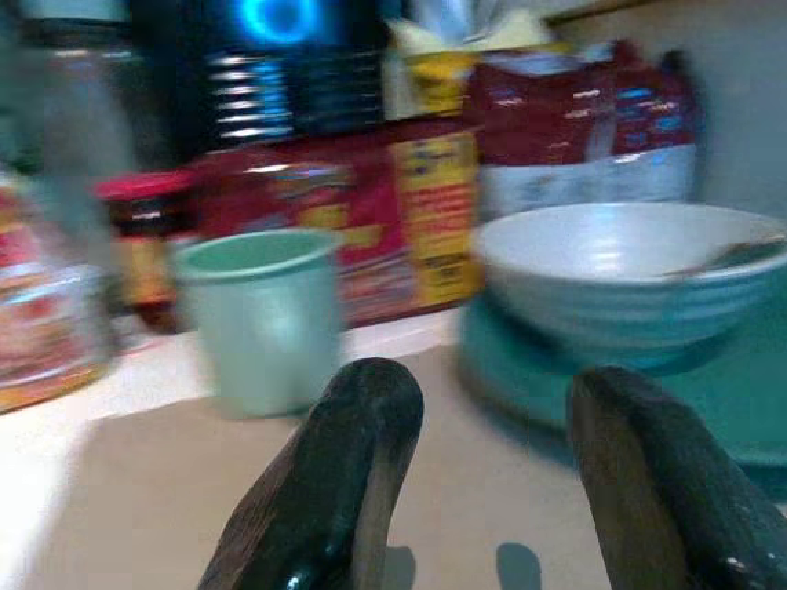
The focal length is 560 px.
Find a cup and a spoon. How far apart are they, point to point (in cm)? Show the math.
Cup: at (261, 337), depth: about 26.2 cm
Spoon: at (727, 255), depth: about 31.1 cm
Difference in the image plane: about 24.6 cm
Depth difference = 31.1 - 26.2 = 4.9 cm
Total distance = sqrt(difference in the image plane^2 + depth difference^2) = sqrt(24.6^2 + 4.9^2) = 25.1 cm
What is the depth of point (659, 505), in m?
0.064
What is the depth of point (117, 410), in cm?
30.4
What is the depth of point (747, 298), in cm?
24.2
